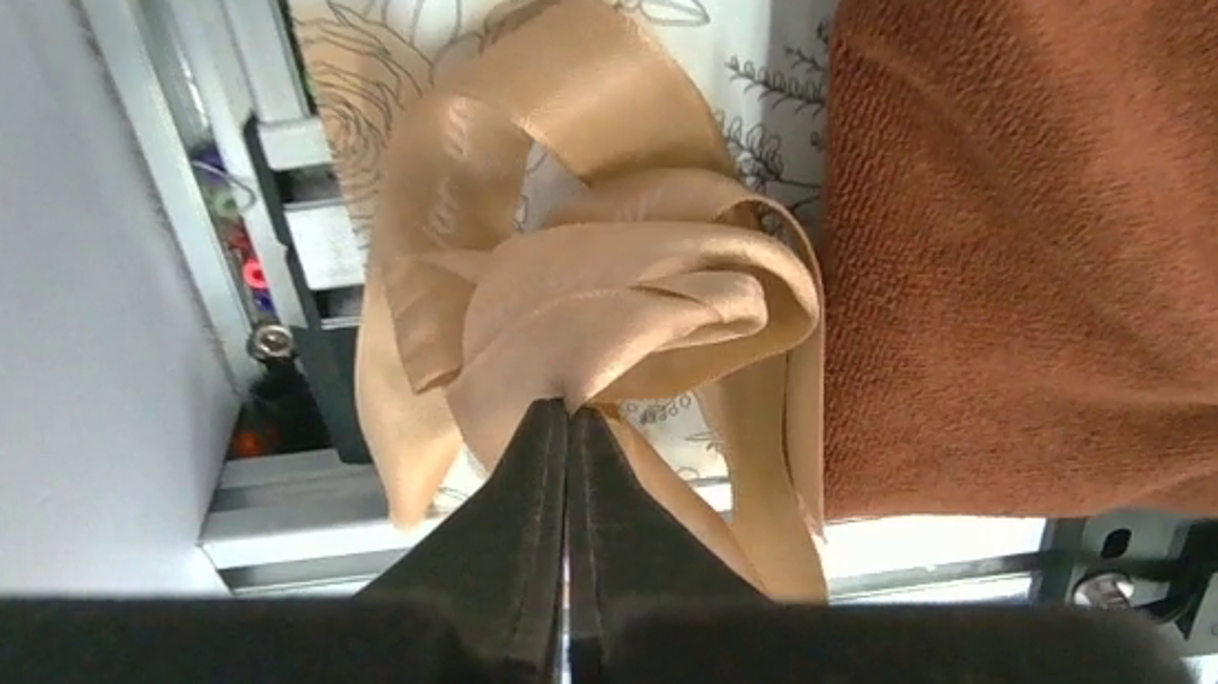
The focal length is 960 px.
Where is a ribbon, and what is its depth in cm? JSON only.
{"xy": [643, 302], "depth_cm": 14.2}
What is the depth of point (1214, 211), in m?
0.145
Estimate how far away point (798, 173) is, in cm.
17.9
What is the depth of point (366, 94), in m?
0.168
